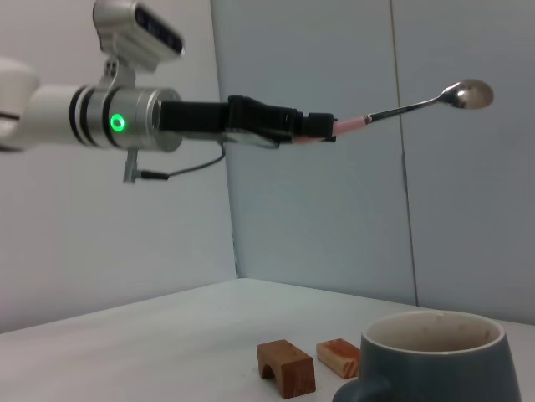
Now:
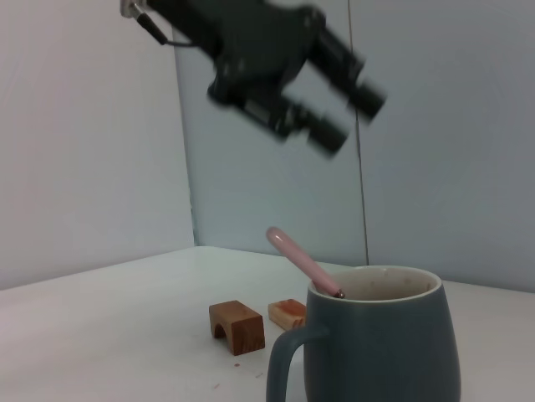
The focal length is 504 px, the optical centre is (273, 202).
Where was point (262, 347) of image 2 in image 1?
[313, 390]
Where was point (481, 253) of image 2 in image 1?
out of view
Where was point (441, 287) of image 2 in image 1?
[505, 337]
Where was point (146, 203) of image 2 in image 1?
[190, 235]
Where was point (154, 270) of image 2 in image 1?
[198, 304]
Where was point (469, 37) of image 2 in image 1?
[517, 71]
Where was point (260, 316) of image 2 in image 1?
[310, 359]
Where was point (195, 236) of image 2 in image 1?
[237, 267]
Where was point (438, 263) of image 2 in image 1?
[491, 301]
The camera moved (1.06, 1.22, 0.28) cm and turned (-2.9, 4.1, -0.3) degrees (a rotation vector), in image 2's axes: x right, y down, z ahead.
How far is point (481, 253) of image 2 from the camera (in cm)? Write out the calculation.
Match in image 1: out of view, so can't triangulate
Depth by eye ≈ 57.7 cm
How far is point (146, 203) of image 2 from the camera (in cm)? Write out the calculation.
Match in image 1: (190, 235)
Lens distortion: small
Corrected for the turn = (190, 235) rotated by (2.9, -4.1, 0.3) degrees = (153, 209)
Parallax in x = 153 - 146 = 7 px, too small to triangulate
Depth by eye ≈ 90.4 cm
